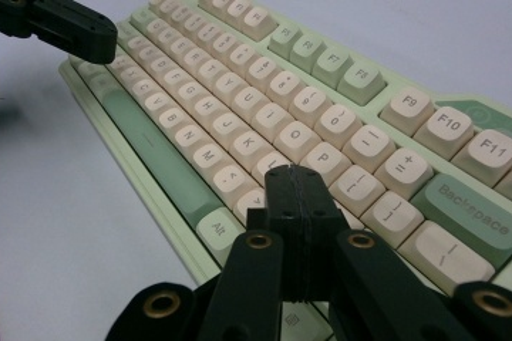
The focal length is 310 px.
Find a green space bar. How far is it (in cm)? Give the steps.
Position in the image: (192, 196)
Endpoints: (145, 165), (171, 144)
Apparent size = sqrt((171 - 145)^2 + (165 - 144)^2) = 33 px
Real size ≈ 1.7 cm
Distance = focal length * real size / apparent size = 310 * 1.7 / 33 = 16.0 cm
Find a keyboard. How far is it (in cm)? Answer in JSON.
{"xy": [231, 95], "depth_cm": 17.6}
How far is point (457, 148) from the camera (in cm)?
12.9
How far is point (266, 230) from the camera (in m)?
0.071
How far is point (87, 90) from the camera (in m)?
0.214
